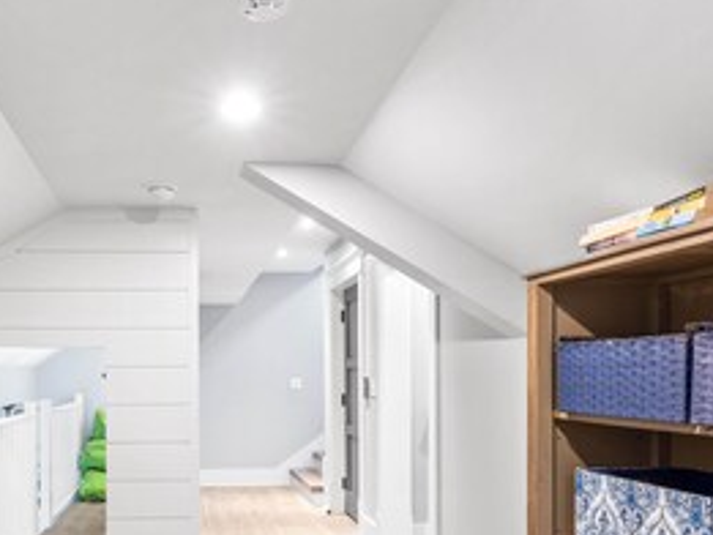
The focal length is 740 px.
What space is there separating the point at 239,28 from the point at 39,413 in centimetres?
408

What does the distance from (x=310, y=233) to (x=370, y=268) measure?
2.15 feet

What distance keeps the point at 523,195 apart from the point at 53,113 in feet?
5.56

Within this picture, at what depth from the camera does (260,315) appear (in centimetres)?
882

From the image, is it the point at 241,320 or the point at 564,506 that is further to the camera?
the point at 241,320

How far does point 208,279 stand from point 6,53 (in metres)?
5.13

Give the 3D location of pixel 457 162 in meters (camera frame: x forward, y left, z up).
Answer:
(2.89, -0.33, 0.36)

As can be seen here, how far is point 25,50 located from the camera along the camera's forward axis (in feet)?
7.24

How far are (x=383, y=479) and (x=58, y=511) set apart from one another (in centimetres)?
296

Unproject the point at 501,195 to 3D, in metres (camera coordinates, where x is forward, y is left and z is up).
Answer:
(2.87, -0.48, 0.23)

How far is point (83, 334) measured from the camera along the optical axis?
3.71 meters

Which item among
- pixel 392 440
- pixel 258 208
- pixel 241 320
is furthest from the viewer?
pixel 241 320

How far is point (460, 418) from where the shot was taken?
4.01 metres

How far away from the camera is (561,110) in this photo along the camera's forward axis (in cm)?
226

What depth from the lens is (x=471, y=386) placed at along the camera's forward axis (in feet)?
12.8

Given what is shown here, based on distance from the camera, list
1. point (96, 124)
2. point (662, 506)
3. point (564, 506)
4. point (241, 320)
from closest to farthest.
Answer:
point (662, 506) < point (564, 506) < point (96, 124) < point (241, 320)

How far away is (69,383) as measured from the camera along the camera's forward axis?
7.60 m

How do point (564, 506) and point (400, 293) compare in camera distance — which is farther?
point (400, 293)

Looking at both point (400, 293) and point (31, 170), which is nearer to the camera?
point (31, 170)

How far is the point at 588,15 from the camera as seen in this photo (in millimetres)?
1936

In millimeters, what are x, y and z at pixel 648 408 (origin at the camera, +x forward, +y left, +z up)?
(1926, -680, -354)

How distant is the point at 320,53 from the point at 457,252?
1311 millimetres

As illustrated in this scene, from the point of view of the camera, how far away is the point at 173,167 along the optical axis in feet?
11.1
